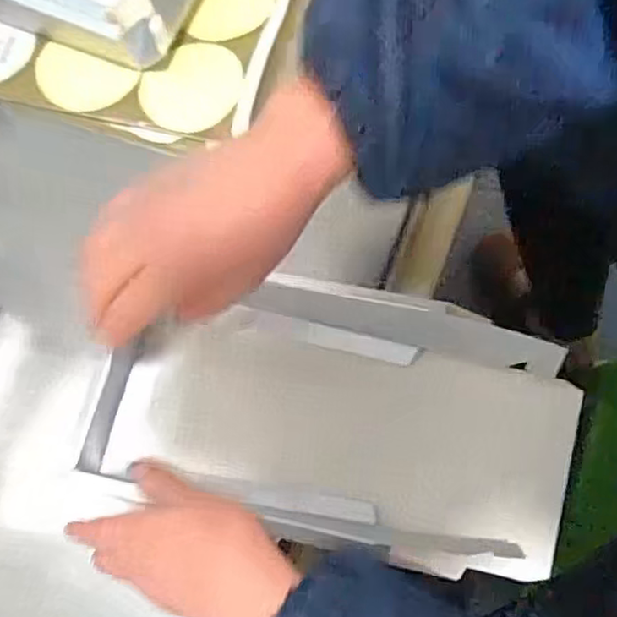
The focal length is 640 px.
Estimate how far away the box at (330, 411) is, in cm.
42.8
